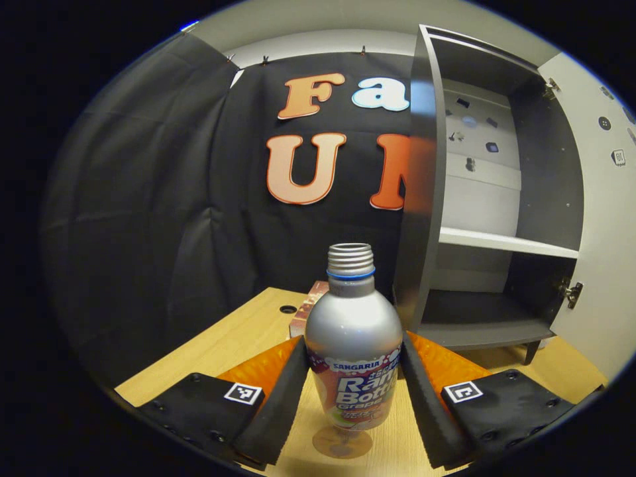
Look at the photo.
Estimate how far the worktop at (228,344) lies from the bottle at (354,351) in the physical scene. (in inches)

18.0

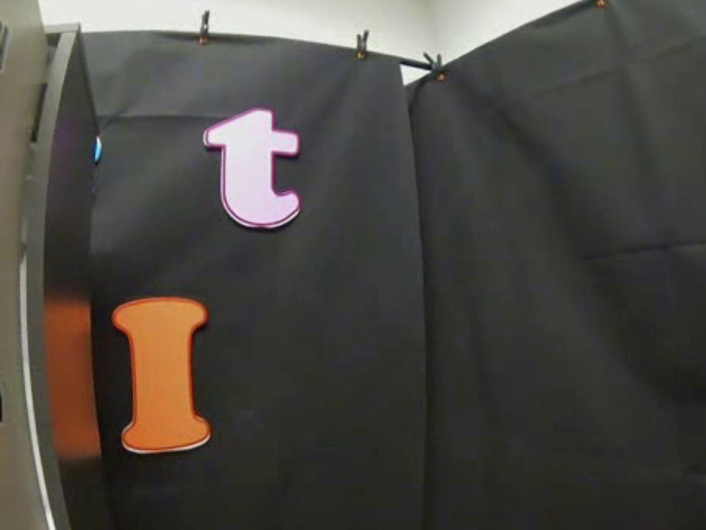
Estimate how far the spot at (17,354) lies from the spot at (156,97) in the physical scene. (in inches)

30.7

